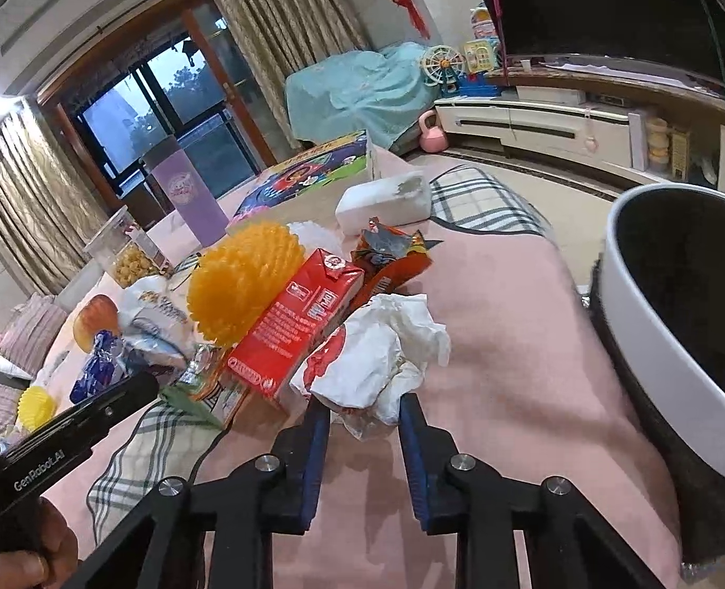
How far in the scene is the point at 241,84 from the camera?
7.090ft

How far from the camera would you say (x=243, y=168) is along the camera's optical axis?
366.3 cm

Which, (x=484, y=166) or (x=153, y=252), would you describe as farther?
(x=484, y=166)

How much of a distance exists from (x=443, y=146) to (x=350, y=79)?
74.8 centimetres

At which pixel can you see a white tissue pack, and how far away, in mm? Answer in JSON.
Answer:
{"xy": [386, 201], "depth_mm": 259}

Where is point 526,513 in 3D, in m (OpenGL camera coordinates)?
(0.040, -0.051, -0.057)

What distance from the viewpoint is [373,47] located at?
219.3cm

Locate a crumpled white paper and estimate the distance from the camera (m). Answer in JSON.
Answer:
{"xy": [380, 351], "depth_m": 0.110}

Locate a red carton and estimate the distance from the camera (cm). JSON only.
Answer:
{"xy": [296, 320], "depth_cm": 15.8}

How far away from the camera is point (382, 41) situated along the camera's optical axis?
6.717ft

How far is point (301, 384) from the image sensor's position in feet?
0.40

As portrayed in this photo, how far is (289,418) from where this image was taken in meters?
0.17

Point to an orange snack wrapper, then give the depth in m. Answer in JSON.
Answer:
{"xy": [391, 267], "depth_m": 0.189}

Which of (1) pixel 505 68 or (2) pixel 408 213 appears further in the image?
(1) pixel 505 68

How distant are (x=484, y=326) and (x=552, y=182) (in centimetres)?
130.4

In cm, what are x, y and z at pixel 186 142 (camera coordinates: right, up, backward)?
(-210.0, 187.0, -319.2)

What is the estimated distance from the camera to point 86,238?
1.89m

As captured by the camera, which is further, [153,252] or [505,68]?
[505,68]

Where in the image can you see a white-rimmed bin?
(670,351)

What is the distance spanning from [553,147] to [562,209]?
1.102ft

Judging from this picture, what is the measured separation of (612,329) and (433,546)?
12.0 centimetres

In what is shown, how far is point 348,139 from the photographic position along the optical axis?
1.391 ft
